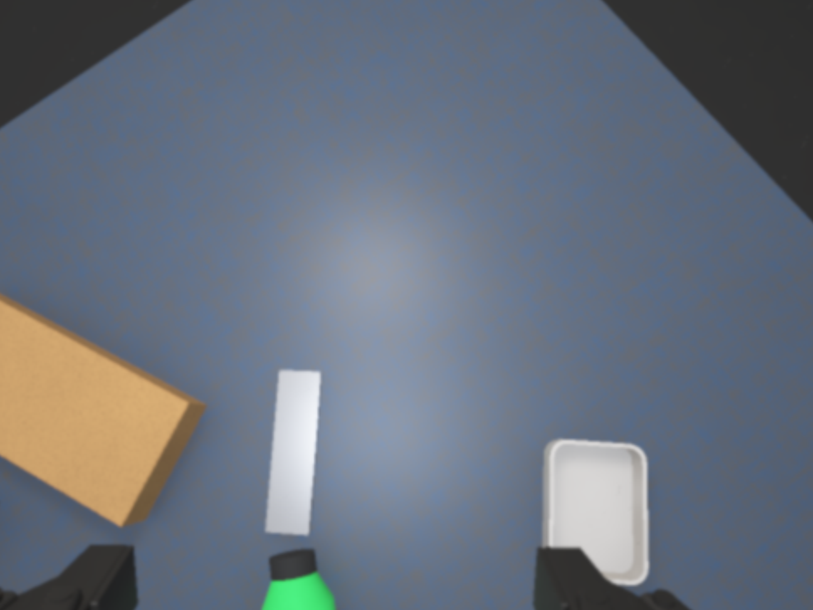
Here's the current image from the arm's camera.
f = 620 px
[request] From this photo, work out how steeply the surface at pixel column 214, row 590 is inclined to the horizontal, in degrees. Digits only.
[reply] 0
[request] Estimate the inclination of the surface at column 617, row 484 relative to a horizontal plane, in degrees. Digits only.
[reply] 0
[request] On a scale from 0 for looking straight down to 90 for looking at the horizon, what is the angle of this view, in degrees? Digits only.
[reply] 12
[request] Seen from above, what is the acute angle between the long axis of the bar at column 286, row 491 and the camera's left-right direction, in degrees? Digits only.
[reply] 87
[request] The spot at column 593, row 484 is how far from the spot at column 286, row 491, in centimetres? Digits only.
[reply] 20.8
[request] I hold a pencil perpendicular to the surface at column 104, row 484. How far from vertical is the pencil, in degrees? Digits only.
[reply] 0
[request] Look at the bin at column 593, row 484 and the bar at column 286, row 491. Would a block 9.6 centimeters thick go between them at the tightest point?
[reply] yes
